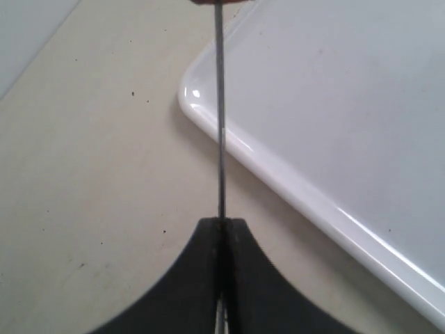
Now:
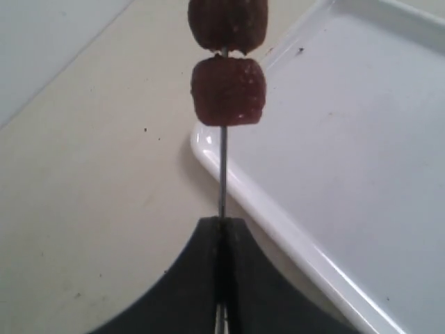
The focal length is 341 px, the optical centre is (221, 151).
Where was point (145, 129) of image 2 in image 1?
[132, 93]
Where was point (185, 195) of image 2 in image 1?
[178, 154]
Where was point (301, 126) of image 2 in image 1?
[292, 68]
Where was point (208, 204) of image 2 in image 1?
[203, 162]
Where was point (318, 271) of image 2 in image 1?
[320, 210]
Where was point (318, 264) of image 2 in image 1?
[319, 204]
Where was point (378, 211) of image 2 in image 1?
[379, 143]
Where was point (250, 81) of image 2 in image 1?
moved
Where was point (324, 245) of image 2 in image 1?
[324, 185]
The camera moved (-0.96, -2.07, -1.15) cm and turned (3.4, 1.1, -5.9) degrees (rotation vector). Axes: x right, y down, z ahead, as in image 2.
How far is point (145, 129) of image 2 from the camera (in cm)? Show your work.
Same point in image 1: (132, 93)
Lens distortion: small
Corrected for the turn = (132, 93) rotated by (-3.4, -1.1, 5.9) degrees = (131, 104)
Shift in y = 104 − 129 = -25 px
Pixels from centre = 104 − 151 = -47 px
Depth = (focal length × move down − pixels from centre × move ahead) ÷ shift = (341 × (-2.07) − (-47) × (-1.15)) ÷ (-25) = (-705.87 − 54.05) ÷ (-25) = -759.92 ÷ (-25) = 30.4 cm
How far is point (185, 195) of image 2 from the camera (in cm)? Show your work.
Same point in image 1: (178, 154)
Lens distortion: small
Corrected for the turn = (178, 154) rotated by (-3.4, -1.1, 5.9) degrees = (170, 169)
Shift in y = 169 − 195 = -26 px
Pixels from centre = 169 − 151 = 18 px
Depth = (focal length × move down − pixels from centre × move ahead) ÷ shift = (341 × (-2.07) − 18 × (-1.15)) ÷ (-26) = (-705.87 − (-20.7)) ÷ (-26) = -685.17 ÷ (-26) = 26.4 cm
